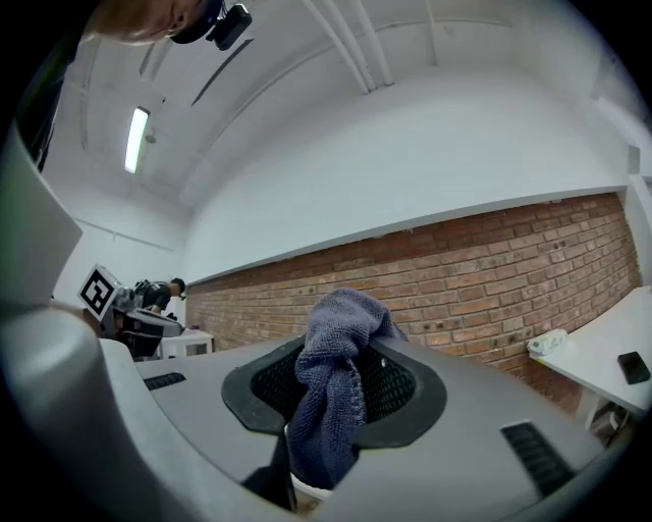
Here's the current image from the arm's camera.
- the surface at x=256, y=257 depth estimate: 100 centimetres
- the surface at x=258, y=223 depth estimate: 105 centimetres
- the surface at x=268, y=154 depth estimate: 119 centimetres
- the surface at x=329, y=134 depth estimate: 89 centimetres
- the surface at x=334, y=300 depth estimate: 10 centimetres
